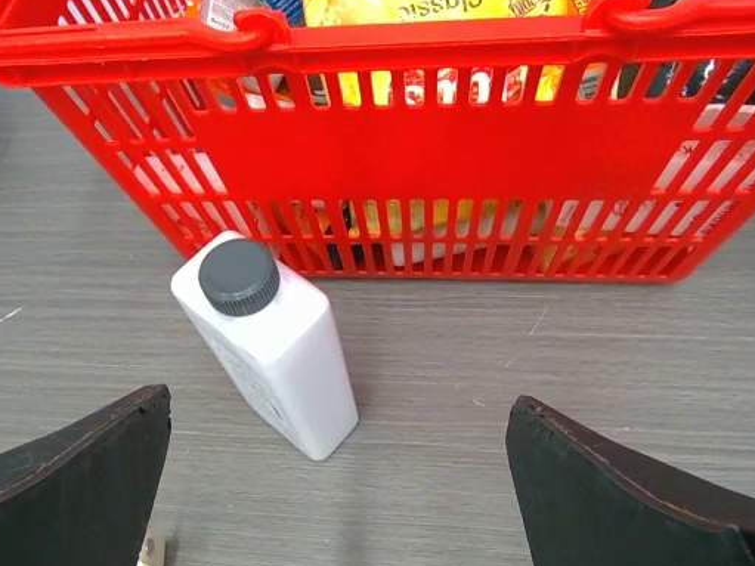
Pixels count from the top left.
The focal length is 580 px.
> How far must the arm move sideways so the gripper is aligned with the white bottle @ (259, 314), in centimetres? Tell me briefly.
About 3.6 centimetres left, I think.
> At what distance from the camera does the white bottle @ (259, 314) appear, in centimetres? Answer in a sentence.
The camera is 25.8 centimetres from the white bottle @ (259, 314).
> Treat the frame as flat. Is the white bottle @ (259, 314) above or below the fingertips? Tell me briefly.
In the frame, the white bottle @ (259, 314) is above the fingertips.
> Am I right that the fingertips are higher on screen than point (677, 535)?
Yes.
